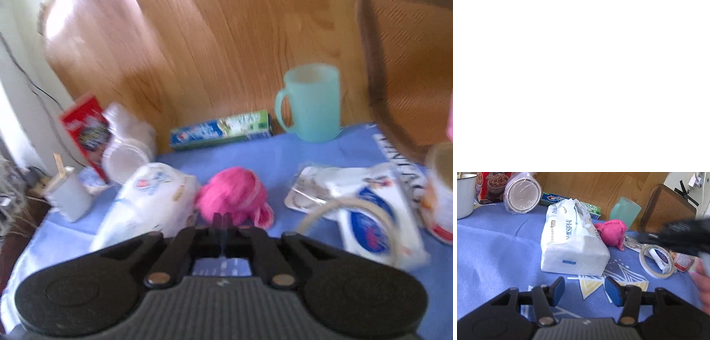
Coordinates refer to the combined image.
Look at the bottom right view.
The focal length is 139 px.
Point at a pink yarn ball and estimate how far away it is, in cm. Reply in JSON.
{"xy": [612, 232], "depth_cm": 26.7}
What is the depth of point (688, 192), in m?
0.50
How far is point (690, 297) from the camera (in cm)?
22.7
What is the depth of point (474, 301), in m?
0.10
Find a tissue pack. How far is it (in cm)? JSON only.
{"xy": [572, 241], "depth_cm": 16.1}
